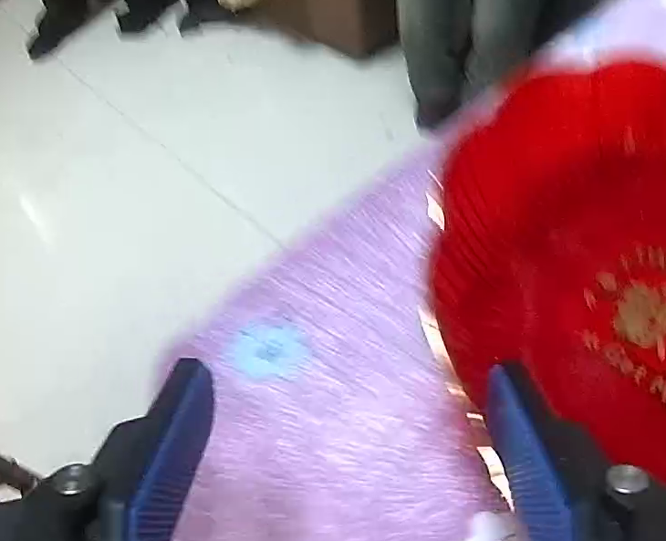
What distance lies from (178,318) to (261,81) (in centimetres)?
69.5

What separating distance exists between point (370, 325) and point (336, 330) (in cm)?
1.0

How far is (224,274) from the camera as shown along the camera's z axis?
1.08 m

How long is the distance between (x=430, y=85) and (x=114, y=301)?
0.82 metres

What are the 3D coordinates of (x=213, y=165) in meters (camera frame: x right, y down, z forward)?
(-0.275, -0.236, 1.246)

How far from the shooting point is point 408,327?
165 mm

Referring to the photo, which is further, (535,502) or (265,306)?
(265,306)

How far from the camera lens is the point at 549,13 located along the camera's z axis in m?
1.01

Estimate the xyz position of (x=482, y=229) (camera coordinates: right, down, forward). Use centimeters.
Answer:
(4.4, -1.2, 16.2)

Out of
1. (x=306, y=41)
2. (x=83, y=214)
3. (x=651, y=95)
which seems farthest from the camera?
(x=306, y=41)

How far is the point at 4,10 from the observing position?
1964mm

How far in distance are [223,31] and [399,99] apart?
0.64 meters

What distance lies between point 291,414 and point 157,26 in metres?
1.80

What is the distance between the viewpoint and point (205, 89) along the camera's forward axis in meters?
1.41

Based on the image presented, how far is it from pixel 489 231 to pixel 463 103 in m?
1.15

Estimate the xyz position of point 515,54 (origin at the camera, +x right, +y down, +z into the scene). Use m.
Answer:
(0.376, -0.441, 1.052)

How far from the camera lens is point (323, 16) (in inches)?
52.77

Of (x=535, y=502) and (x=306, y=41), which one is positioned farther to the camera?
(x=306, y=41)

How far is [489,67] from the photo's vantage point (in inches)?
43.09

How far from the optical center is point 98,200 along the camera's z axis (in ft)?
4.04

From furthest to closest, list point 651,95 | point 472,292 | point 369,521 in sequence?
point 651,95 > point 472,292 > point 369,521

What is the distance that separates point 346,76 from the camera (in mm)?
1370

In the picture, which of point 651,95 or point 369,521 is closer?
point 369,521
